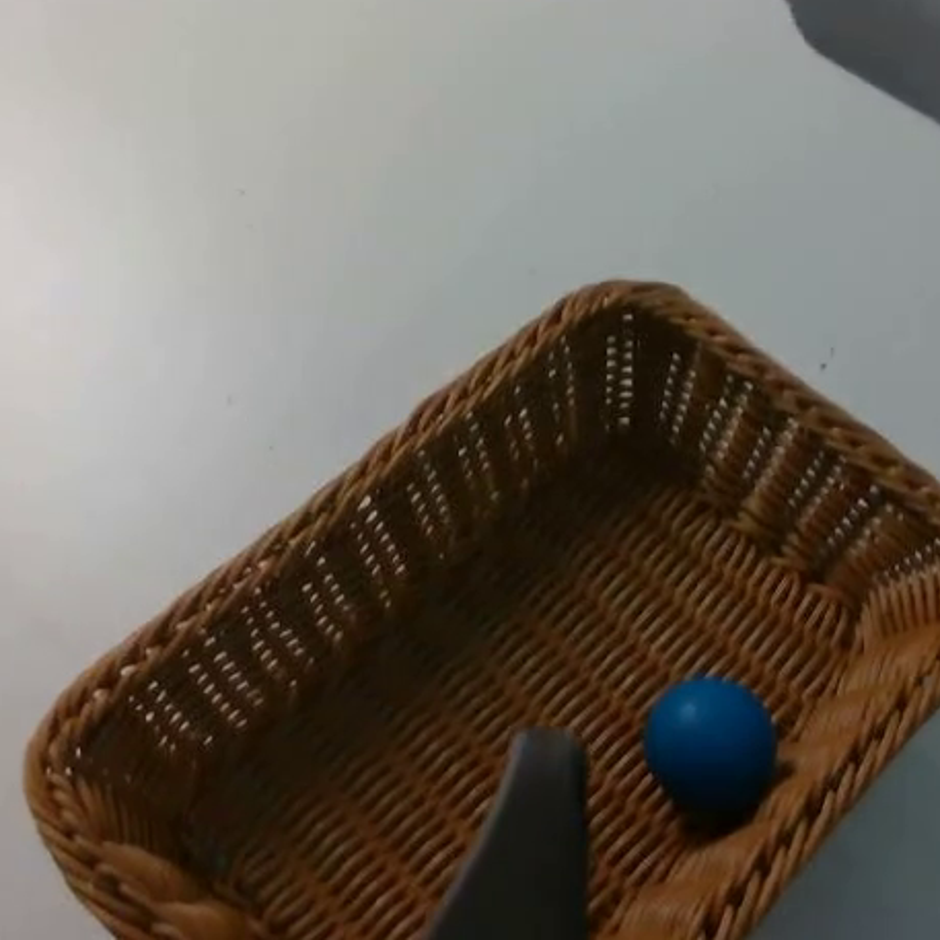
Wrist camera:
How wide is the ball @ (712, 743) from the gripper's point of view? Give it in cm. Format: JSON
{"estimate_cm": 4.4}
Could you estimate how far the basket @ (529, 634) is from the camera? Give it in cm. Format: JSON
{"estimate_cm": 48.1}
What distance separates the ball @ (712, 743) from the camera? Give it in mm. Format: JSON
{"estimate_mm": 416}
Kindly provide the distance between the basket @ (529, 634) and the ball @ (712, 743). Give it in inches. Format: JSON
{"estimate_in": 3.6}
